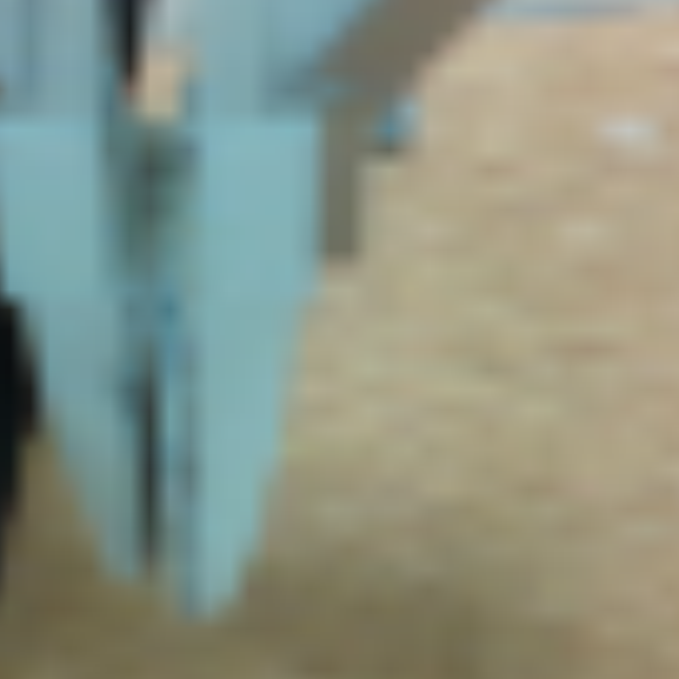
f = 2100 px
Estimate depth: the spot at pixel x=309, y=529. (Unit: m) About 0.341m from the camera.
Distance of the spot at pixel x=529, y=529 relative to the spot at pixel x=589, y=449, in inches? Roughly 0.7in.
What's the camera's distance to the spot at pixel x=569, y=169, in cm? It's 39.3cm away.
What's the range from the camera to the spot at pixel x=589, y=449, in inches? Roughly 13.6in.
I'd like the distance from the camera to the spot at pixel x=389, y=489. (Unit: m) Maybe 0.345m.
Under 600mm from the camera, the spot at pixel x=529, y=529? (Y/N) Y.
